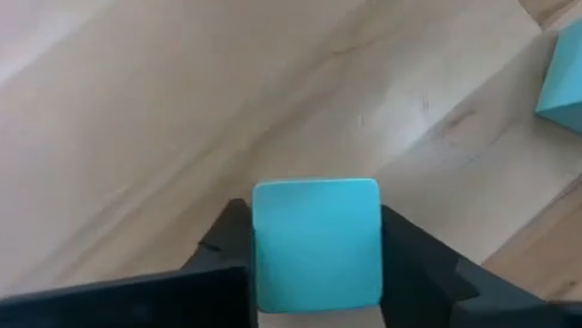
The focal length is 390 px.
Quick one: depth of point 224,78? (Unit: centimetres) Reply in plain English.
Seen from the camera, point 224,78 lies at a depth of 11.9 centimetres.
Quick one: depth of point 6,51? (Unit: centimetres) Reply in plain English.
The distance from the camera to point 6,51 is 11.7 centimetres.
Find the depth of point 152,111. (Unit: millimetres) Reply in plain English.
Point 152,111 sits 118 millimetres from the camera.
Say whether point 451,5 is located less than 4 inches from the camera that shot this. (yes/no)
No
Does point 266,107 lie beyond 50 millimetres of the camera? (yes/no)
Yes
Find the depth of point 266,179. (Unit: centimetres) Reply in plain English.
The distance between the lens and point 266,179 is 12.0 centimetres.
